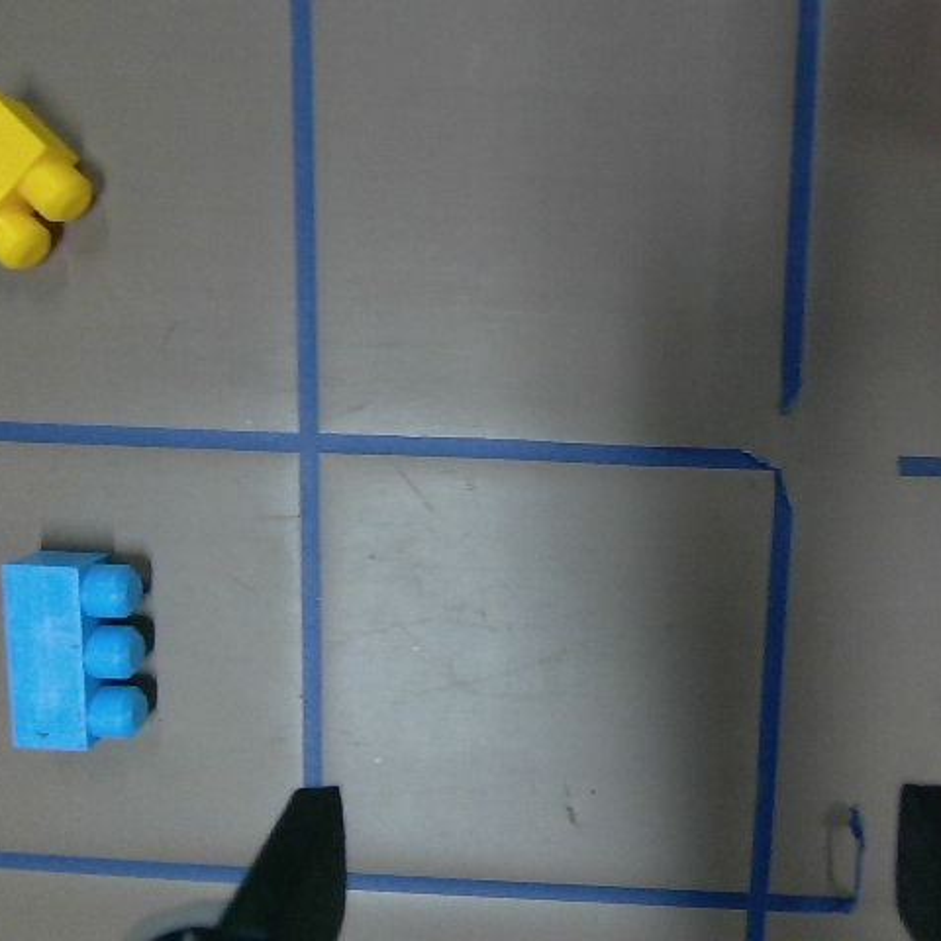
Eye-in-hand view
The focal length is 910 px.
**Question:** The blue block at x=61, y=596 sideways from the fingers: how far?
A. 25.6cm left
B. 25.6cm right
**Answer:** A.

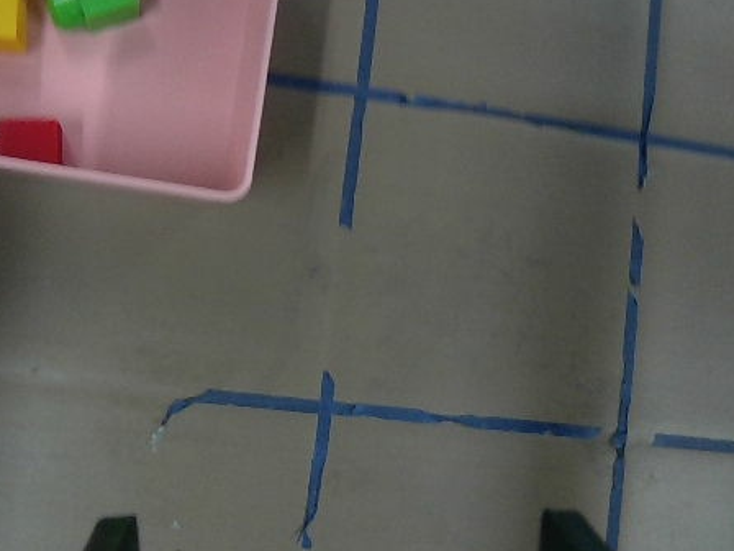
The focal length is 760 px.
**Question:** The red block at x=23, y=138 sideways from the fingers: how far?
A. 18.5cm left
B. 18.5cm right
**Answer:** A.

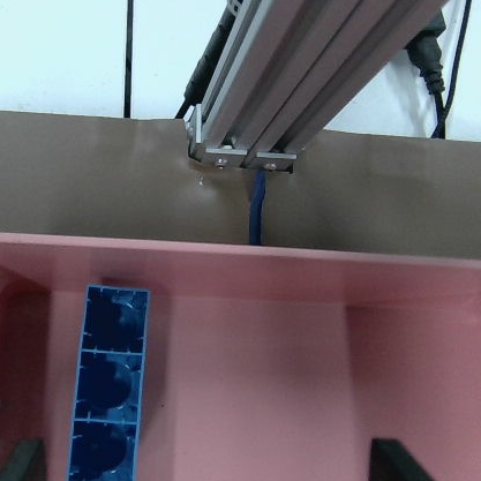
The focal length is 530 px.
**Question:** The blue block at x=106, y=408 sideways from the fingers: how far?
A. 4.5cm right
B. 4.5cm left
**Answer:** B.

